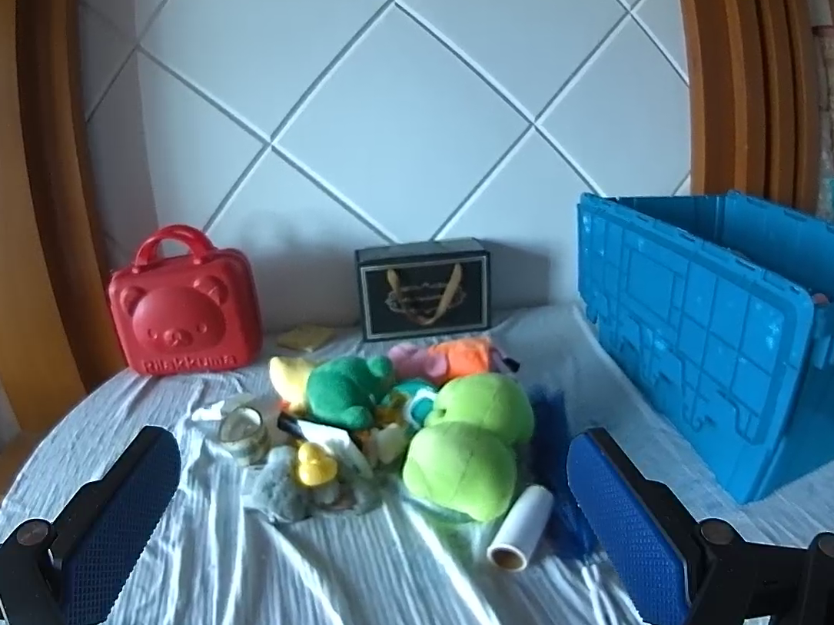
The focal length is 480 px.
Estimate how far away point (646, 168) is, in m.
1.046
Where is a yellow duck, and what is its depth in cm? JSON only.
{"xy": [313, 465], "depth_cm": 53.4}
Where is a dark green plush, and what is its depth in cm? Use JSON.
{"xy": [347, 392], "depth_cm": 69.3}
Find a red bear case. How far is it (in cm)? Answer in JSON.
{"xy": [185, 310], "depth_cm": 85.7}
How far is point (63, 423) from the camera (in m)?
0.766
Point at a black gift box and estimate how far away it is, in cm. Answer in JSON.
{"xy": [423, 288], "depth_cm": 98.5}
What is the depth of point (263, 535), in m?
0.521
